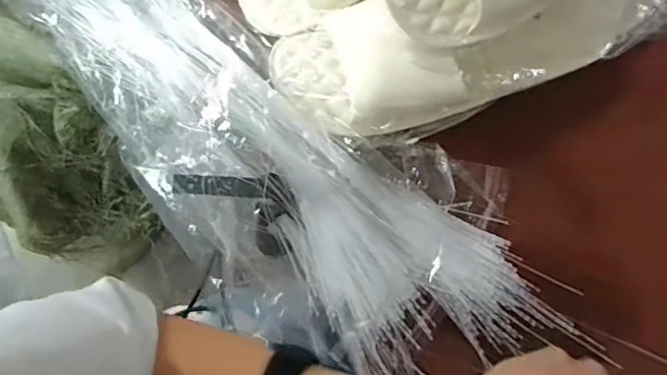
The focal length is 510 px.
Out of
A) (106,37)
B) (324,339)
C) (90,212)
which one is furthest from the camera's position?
(90,212)

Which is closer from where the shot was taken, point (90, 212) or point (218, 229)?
point (218, 229)

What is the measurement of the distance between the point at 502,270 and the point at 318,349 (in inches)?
5.90

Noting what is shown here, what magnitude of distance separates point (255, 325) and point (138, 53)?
0.784ft

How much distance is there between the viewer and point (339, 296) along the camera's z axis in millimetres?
373

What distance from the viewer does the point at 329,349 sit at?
361 mm

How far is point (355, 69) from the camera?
1.318 ft

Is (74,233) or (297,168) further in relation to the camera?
(74,233)

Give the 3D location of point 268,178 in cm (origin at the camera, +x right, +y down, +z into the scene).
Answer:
(-5.0, -0.7, 39.0)

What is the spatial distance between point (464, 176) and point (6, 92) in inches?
30.25

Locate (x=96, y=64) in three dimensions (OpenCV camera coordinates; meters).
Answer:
(-0.200, -0.104, 0.413)

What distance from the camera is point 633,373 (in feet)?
2.234

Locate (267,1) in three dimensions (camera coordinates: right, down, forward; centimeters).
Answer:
(-5.9, -16.5, 43.9)

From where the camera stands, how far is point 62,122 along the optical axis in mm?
716

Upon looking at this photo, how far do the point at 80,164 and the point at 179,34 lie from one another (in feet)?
1.451

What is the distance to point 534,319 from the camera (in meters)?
0.399

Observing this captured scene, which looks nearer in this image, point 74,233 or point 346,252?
point 346,252

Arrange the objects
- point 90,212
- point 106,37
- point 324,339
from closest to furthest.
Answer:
point 324,339 → point 106,37 → point 90,212

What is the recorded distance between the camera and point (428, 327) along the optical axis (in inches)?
15.17

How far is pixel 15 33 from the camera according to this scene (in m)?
0.726

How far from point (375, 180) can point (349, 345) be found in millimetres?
120

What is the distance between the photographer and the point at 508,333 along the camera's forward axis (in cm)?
39.4

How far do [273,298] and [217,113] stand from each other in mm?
148
